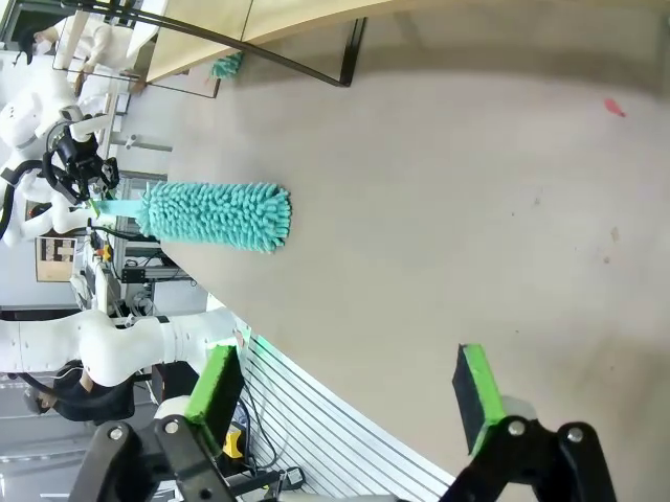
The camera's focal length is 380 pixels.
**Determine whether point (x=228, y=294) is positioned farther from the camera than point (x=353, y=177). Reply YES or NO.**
YES.

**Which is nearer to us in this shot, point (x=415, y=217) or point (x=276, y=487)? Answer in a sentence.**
Point (x=415, y=217) is closer to the camera.

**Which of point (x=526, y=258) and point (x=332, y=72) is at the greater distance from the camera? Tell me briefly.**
Point (x=332, y=72), by depth.

